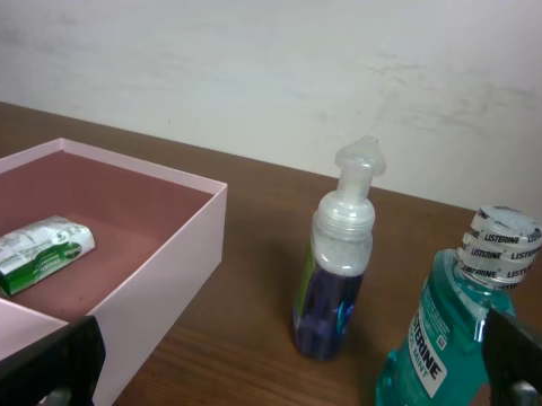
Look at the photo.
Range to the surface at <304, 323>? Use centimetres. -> 29.0 cm.
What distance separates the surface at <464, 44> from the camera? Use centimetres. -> 48.9 cm.
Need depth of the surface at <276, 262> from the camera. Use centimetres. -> That's 40.4 cm.
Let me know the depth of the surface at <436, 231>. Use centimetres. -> It's 51.3 cm away.
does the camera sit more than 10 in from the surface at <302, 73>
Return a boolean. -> true
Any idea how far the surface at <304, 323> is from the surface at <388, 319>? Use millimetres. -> That's roughly 107 mm.
